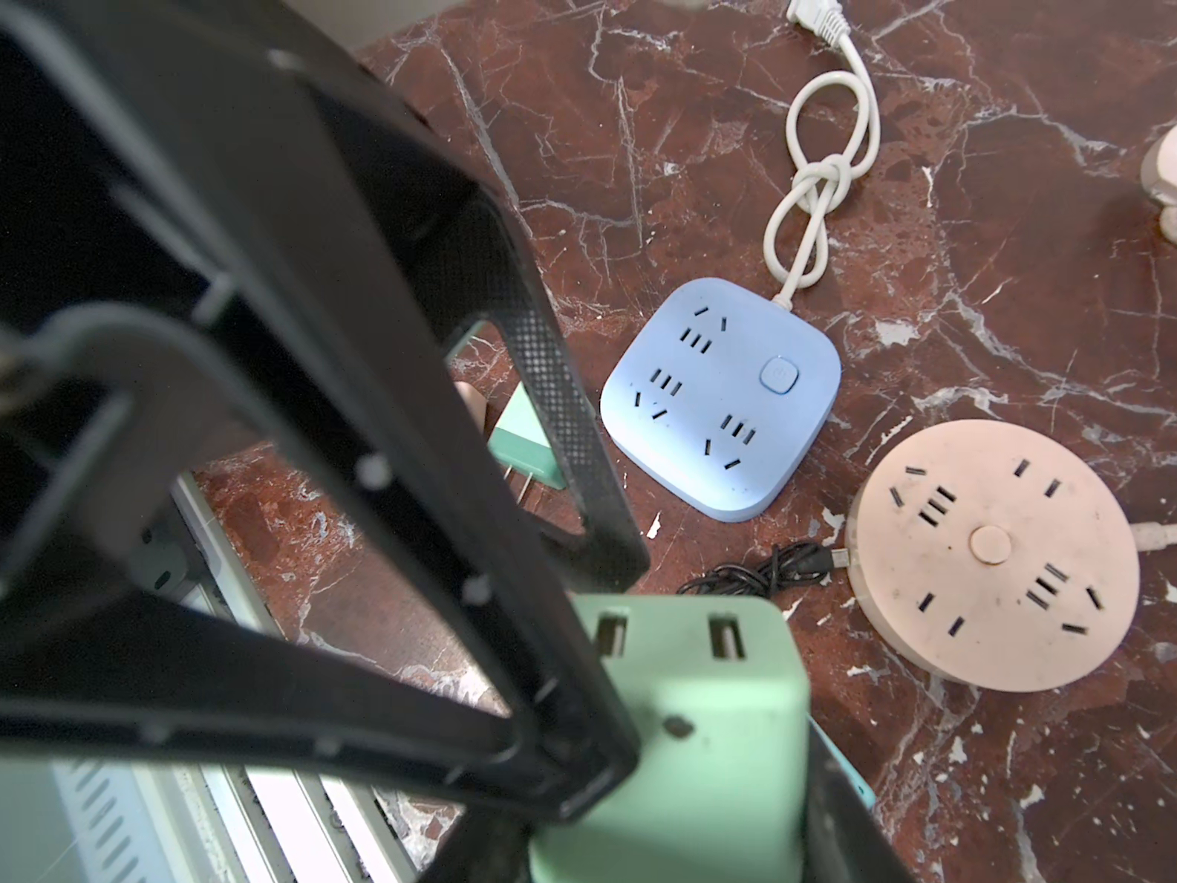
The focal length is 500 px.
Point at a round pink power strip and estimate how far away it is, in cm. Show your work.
Pixel: (986, 533)
Opposite edges: (961, 681), (1027, 428)
Size in the image = √((1027 - 961)² + (681 - 428)²) = 261 px
Physical size ≈ 10.1 cm
Depth = focal length × physical size / size in the image = 500 × 10.1 / 261 = 19.3 cm
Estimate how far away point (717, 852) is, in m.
0.070
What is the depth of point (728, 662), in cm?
7.1
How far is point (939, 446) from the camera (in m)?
0.215
